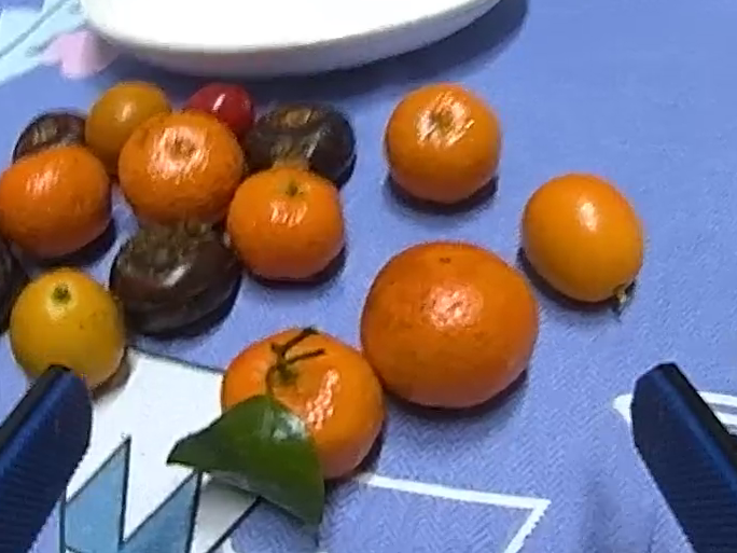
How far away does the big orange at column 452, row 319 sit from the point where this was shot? 15.2 cm.
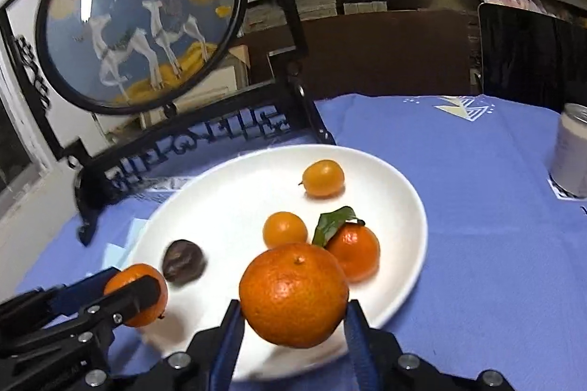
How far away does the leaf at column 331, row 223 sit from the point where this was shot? 19.3 cm.
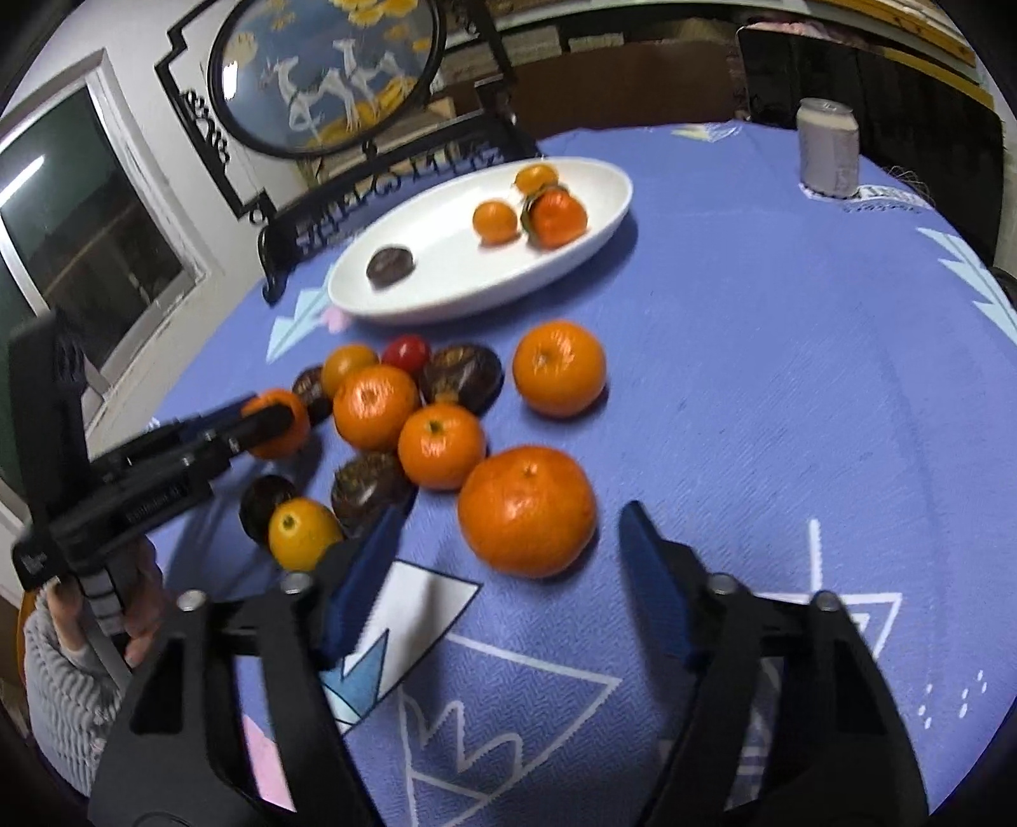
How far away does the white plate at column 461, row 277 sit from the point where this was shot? 27.7 cm.
